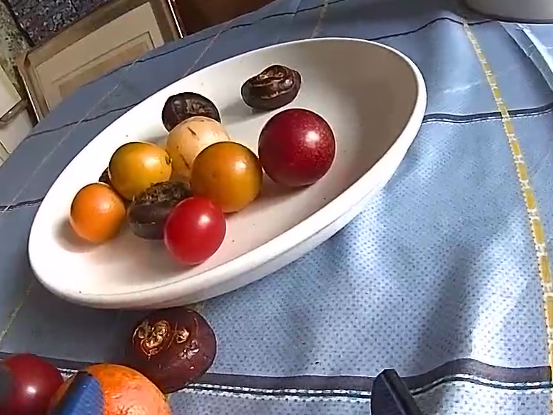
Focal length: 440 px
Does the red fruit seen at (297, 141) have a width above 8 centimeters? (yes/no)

No

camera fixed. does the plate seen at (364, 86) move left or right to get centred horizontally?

left

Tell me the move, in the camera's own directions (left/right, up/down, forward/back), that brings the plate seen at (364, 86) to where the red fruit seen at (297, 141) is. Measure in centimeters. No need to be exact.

left: 5, down: 6 and back: 6

